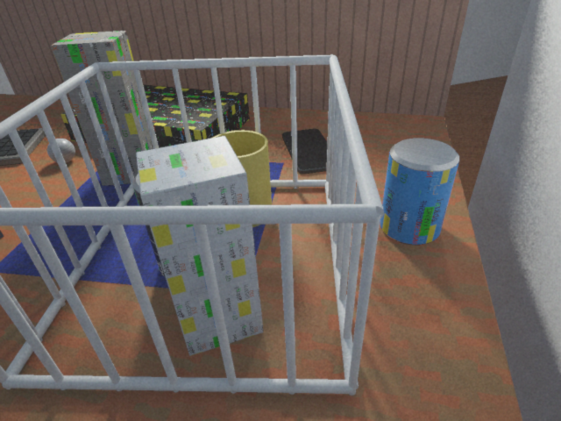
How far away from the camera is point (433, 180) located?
40.4 cm

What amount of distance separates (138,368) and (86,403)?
46 millimetres

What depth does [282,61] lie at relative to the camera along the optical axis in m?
0.466

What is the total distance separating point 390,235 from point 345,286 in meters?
0.128

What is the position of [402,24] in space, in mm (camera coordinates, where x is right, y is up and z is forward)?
(243, 368, 757)

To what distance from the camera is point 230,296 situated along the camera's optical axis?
326 mm

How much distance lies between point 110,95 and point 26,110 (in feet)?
0.592

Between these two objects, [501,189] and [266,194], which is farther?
[501,189]

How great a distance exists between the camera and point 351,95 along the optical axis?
2.826 feet

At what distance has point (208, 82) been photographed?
36.42 inches

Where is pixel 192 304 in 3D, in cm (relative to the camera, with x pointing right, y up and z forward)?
(-7.3, -7.8, 31.7)

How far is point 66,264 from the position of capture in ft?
1.510

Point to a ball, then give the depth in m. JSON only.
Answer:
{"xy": [65, 150], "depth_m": 0.651}

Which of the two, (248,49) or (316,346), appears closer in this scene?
(316,346)

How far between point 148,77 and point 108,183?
46.1 cm

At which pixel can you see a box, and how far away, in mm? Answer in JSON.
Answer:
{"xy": [230, 245], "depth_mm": 295}

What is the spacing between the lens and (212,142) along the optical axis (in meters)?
0.306

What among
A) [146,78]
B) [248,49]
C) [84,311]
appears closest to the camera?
[84,311]

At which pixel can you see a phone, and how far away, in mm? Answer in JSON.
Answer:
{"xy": [308, 150], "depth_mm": 658}

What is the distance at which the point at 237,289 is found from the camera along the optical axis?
32.5 cm
